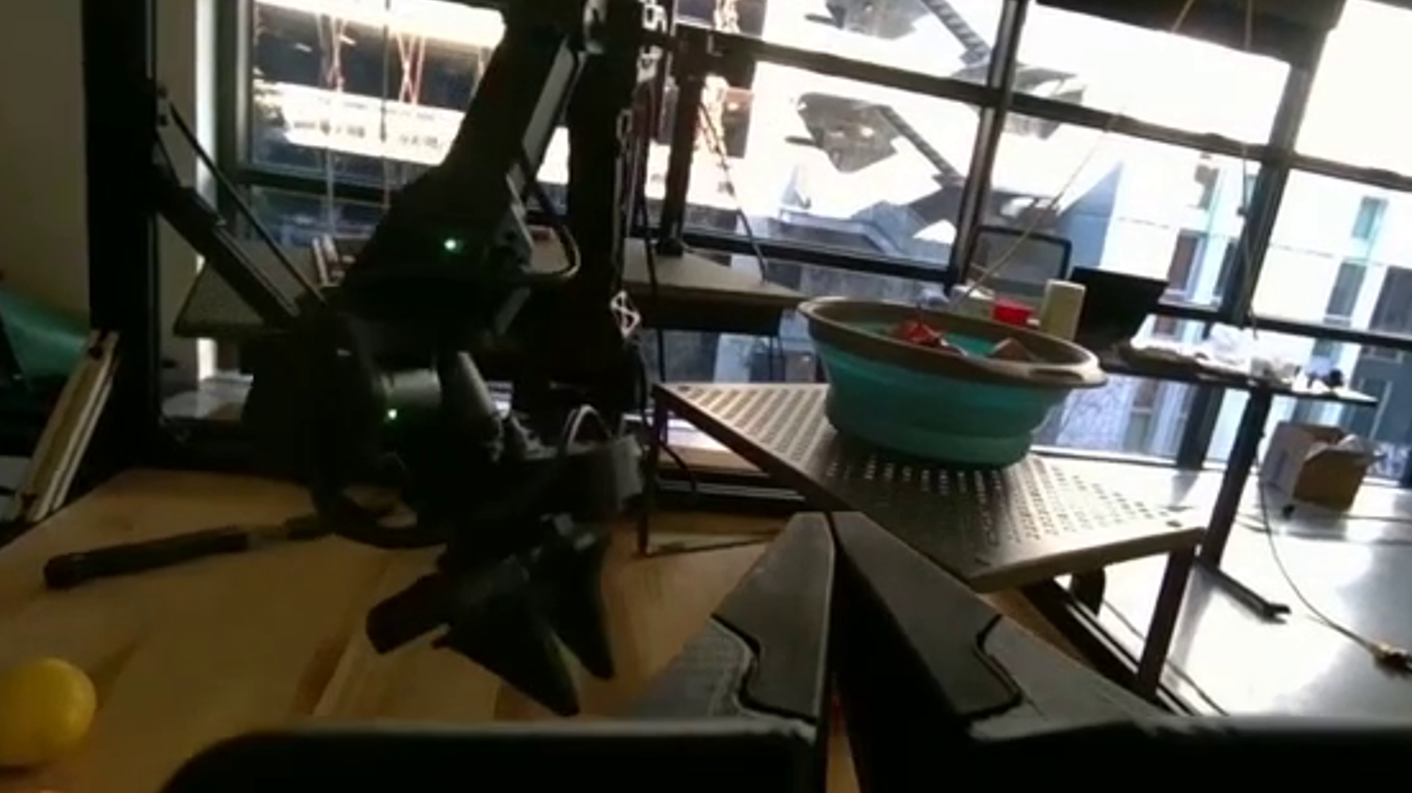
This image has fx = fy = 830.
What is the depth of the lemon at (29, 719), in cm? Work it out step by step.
True span ≈ 4.3 cm
Endpoints: (29, 661), (29, 766)
Span in the image = 766 - 661 = 105 px
Depth = focal length · true span / span in the image = 830 · 4.3 / 105 = 34.0 cm
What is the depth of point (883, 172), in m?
3.495
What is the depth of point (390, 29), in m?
3.169
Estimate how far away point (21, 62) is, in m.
2.791
